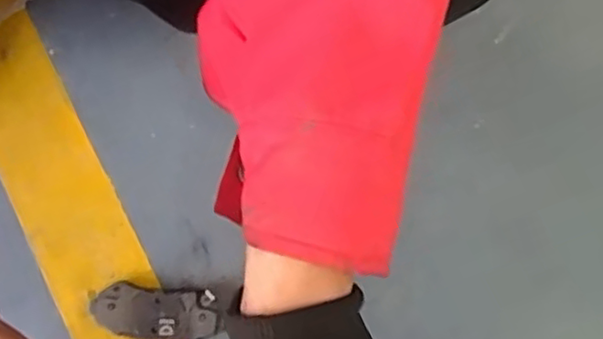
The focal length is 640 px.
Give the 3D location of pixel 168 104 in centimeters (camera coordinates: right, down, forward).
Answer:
(-14.2, -6.9, 66.9)

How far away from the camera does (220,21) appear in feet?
0.914

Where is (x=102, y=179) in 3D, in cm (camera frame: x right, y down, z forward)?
(-20.7, 1.1, 65.0)

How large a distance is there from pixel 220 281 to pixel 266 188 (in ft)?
1.294

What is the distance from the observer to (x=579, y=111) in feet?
2.444

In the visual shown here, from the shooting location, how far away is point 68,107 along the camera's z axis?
2.167 feet

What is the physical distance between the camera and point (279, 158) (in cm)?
26.2

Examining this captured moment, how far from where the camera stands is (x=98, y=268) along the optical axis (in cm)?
63.1

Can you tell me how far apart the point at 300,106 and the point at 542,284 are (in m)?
0.543

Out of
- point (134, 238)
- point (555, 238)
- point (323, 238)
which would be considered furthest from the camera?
point (555, 238)

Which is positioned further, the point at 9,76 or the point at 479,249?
the point at 479,249

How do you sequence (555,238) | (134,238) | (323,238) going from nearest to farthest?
(323,238) < (134,238) < (555,238)

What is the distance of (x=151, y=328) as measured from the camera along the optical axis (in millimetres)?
620

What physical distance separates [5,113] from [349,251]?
1.713ft

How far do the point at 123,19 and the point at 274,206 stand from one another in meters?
0.501

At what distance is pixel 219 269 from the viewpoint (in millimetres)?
640

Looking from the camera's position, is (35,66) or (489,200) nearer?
(35,66)

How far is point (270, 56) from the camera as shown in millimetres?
266

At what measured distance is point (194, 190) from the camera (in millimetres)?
651

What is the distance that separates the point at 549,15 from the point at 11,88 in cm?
60.6

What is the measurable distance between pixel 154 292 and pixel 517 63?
1.557ft

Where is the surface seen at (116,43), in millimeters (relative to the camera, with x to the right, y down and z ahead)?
(-203, -139, 681)
